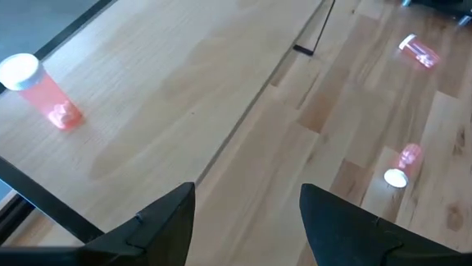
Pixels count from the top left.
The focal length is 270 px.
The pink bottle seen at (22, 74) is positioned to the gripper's left.
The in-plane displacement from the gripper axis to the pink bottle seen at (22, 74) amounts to 14.4 cm left and 4.3 cm up.
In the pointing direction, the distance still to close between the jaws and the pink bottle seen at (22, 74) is 8.0 cm.
